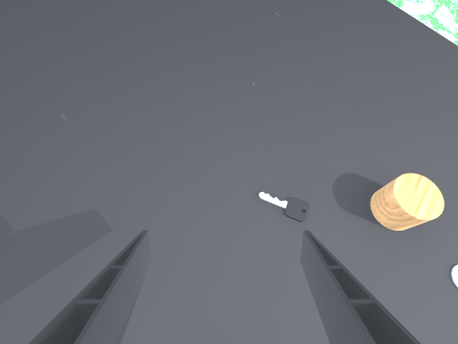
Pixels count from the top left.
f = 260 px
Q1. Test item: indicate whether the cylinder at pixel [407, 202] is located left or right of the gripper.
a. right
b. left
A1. a. right

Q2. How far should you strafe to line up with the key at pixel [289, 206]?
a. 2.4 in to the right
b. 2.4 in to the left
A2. a. 2.4 in to the right

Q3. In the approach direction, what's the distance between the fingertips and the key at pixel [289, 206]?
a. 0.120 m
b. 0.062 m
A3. a. 0.120 m

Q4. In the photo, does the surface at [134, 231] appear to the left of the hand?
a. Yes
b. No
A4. a. Yes

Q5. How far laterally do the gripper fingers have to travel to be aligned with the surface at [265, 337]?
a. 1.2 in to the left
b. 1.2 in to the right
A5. b. 1.2 in to the right

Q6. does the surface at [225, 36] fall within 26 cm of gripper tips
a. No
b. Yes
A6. a. No

